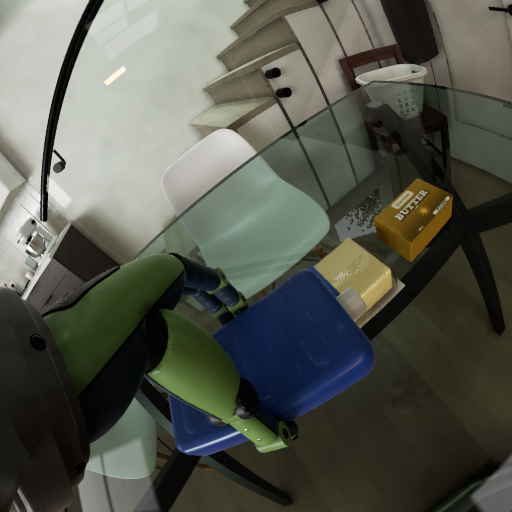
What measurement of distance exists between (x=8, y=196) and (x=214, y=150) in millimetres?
1837

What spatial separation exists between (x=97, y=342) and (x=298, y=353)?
0.118m

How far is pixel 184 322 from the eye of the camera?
0.081 m

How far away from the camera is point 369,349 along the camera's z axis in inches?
4.66

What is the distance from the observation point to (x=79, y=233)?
6.012 feet

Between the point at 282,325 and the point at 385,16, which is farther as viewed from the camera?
the point at 385,16

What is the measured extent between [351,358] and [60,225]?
2504mm

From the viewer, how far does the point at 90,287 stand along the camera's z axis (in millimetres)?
66

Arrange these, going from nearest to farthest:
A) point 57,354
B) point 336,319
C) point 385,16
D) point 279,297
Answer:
point 57,354 → point 336,319 → point 279,297 → point 385,16

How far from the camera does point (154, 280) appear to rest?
0.088 meters

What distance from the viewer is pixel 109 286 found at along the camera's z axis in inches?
2.70

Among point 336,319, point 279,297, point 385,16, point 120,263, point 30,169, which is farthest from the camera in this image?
point 120,263

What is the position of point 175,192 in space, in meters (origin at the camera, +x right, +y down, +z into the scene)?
(-0.328, -0.258, 0.918)

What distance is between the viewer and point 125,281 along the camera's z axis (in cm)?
7.6

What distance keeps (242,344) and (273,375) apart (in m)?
0.036

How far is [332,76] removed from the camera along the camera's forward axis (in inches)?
39.41

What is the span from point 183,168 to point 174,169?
3.8 centimetres

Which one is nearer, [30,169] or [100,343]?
[100,343]

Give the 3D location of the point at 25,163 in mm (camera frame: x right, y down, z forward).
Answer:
(-2012, -807, 1293)

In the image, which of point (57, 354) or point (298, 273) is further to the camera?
point (298, 273)

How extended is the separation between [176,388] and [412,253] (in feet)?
0.895

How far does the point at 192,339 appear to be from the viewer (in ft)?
0.257

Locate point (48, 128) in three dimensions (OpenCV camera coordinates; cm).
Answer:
(-81.8, -50.3, 59.9)
